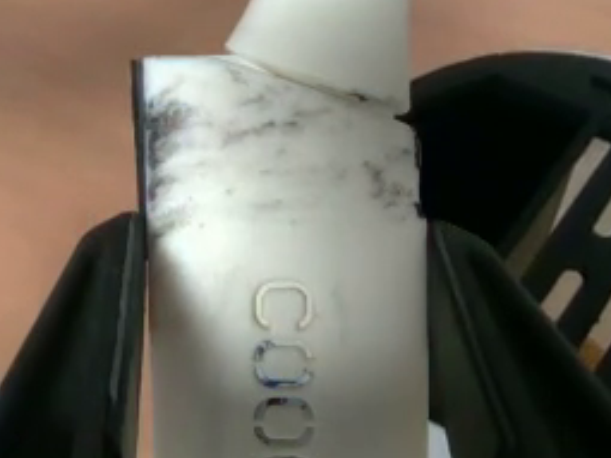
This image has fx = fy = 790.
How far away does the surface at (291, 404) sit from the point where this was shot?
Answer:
about 13.0 cm
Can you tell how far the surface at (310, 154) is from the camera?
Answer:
about 13.5 cm
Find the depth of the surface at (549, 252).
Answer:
about 25.3 cm
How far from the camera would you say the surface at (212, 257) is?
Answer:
about 13.2 cm
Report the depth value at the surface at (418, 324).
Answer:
about 13.6 cm
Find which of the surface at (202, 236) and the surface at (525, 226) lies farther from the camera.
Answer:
the surface at (525, 226)
